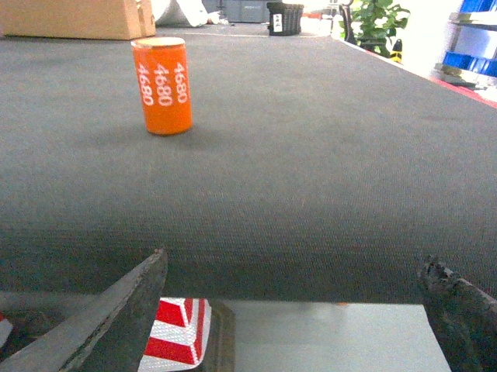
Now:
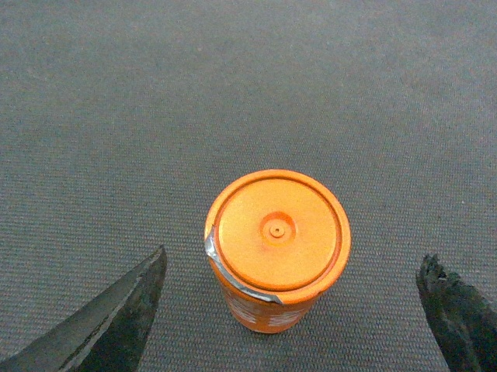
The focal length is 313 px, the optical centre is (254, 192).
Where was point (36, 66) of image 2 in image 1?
[55, 83]
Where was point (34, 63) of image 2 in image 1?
[54, 82]
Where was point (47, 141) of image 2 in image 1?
[56, 99]
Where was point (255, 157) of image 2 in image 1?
hidden
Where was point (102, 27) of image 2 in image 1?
[98, 74]
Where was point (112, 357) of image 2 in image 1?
on the gripper
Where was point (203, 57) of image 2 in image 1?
hidden
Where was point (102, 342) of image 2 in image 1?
on the gripper
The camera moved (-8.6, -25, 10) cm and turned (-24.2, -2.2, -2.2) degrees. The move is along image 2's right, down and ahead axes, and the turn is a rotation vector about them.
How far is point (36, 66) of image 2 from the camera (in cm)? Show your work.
Match in image 1: (55, 83)
Lens distortion: small
Without the rotation = (55, 83) rotated by (24.2, 2.2, 2.2) degrees = (24, -108)
Disparity in y = -108 − 66 = -174 px
Pixels from centre = -108 − 192 = -300 px
Depth = (focal length × move down − pixels from centre × move ahead) / disparity = (313 × (-25) − (-300) × 10) / (-174) = (-7825 − (-3000)) / (-174) = -4825 / (-174) = 27.7 cm
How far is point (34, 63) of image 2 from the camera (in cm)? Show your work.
Match in image 1: (54, 82)
Lens distortion: small
Without the rotation = (54, 82) rotated by (24.2, 2.2, 2.2) degrees = (22, -110)
Disparity in y = -110 − 63 = -173 px
Pixels from centre = -110 − 192 = -302 px
Depth = (focal length × move down − pixels from centre × move ahead) / disparity = (313 × (-25) − (-302) × 10) / (-173) = (-7825 − (-3020)) / (-173) = -4805 / (-173) = 27.8 cm
